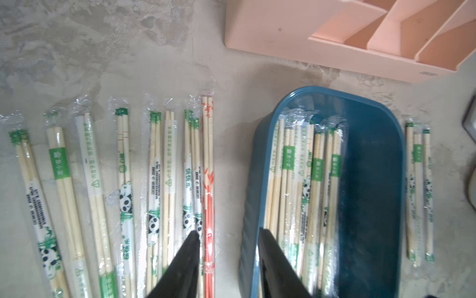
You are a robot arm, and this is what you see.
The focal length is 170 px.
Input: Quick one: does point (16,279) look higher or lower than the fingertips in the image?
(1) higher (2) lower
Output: 2
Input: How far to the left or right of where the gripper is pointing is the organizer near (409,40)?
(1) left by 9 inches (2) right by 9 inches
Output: 2
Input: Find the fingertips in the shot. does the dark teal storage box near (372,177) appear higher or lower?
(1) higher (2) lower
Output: 1
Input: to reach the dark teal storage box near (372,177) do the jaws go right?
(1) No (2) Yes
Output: 2
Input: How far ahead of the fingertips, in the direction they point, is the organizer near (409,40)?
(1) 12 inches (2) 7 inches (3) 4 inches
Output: 2
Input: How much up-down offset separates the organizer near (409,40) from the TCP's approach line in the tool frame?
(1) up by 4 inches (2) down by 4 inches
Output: 1
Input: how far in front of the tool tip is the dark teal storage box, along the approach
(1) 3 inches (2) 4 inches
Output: 2
